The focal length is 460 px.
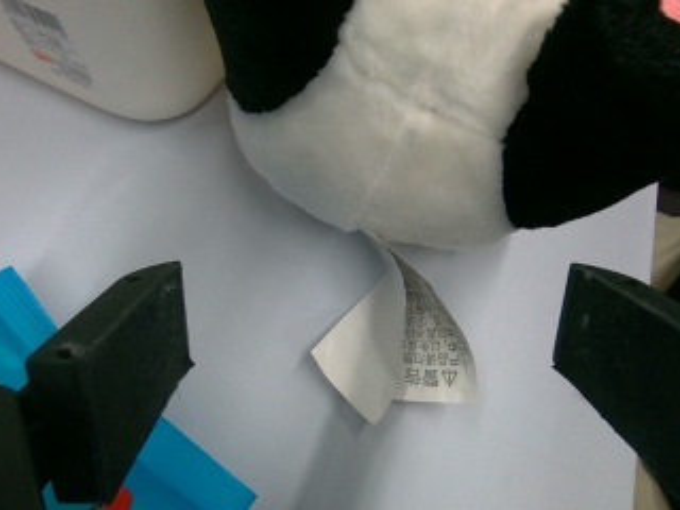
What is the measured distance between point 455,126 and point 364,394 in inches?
4.08

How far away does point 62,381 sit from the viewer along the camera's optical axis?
0.202ft

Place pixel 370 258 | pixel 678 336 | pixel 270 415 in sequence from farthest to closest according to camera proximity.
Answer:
pixel 370 258, pixel 270 415, pixel 678 336

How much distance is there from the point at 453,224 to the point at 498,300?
0.220 ft

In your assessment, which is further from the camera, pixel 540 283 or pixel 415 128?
pixel 540 283

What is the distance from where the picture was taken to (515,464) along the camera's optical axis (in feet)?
0.57

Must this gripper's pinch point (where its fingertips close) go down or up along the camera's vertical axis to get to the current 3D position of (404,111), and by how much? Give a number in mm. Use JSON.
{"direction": "up", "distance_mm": 47}

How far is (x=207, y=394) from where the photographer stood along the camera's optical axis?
17.0 centimetres

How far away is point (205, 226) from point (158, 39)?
0.07m

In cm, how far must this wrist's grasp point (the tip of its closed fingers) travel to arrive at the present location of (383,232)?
5.0

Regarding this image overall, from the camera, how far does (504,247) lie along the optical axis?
0.21 meters

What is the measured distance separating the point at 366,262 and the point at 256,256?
4.7 cm

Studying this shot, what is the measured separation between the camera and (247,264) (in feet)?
0.62

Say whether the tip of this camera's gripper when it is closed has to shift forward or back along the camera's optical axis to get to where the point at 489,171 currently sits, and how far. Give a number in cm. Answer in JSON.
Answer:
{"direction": "forward", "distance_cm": 2.0}

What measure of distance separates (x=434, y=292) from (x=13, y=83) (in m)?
0.21

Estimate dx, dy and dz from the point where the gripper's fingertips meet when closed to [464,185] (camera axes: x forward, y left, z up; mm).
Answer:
(24, -29, 28)

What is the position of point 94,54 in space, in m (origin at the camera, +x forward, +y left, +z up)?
(0.162, 0.087, 0.072)

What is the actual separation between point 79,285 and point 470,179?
5.93 inches

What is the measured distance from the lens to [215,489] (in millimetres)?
130

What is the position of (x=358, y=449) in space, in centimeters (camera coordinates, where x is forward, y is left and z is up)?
(16.9, -0.7, -7.1)

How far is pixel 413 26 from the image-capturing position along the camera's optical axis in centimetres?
11.8

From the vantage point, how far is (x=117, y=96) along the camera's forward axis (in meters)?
0.19

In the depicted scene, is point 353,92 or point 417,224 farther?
point 417,224

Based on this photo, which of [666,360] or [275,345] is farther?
[275,345]

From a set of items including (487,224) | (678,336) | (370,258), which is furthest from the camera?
(370,258)

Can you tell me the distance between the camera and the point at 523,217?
142 mm

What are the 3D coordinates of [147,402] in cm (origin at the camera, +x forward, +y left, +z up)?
(8.0, 3.4, -2.6)
